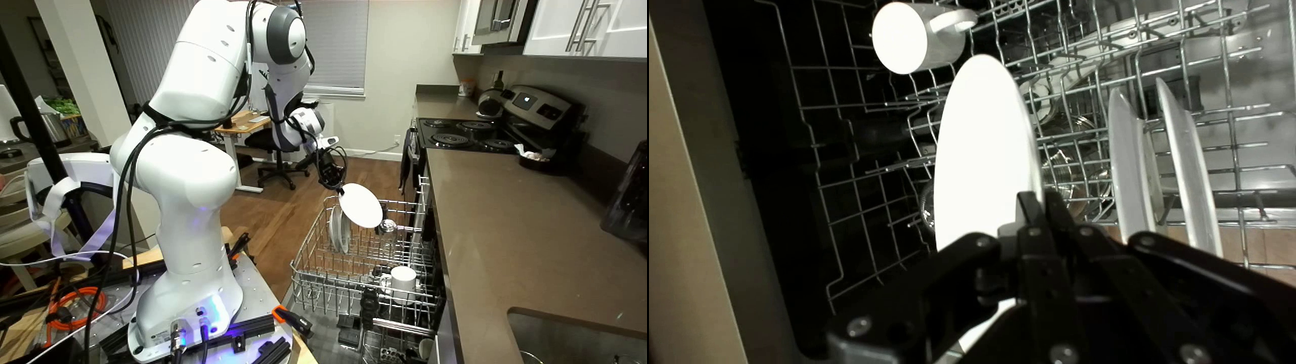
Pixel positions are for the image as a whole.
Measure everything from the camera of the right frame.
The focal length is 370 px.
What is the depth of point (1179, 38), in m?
0.405
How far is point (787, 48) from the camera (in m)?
0.510
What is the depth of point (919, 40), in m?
0.439
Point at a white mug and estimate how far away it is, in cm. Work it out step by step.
Pixel: (902, 38)
Edge pixels: (871, 37), (965, 40)
Size in the image = √((965 - 871)² + (40 - 37)²) = 94 px
True size ≈ 12.2 cm
Depth = focal length × true size / size in the image = 370 × 12.2 / 94 = 48.0 cm
